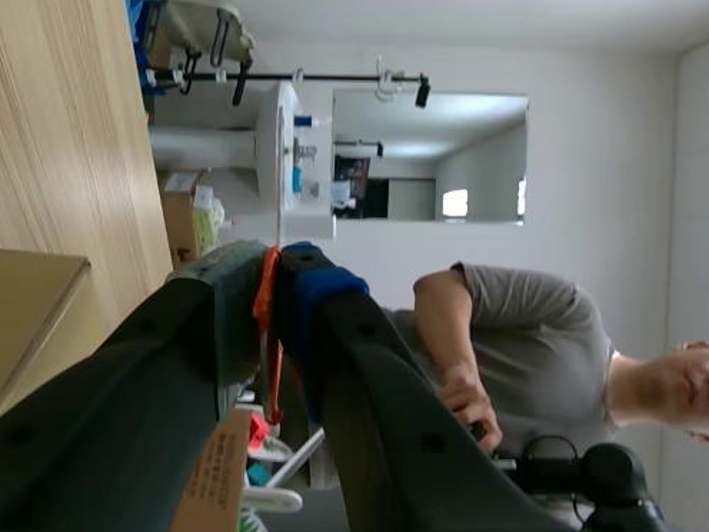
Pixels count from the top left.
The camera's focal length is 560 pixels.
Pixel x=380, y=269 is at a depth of 2.62 m.
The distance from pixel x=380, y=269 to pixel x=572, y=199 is 0.93 m.
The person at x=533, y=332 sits 1.05 m from the camera.
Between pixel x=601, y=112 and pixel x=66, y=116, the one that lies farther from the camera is pixel x=601, y=112.
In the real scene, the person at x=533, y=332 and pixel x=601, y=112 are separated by 1.87 m, point to point.
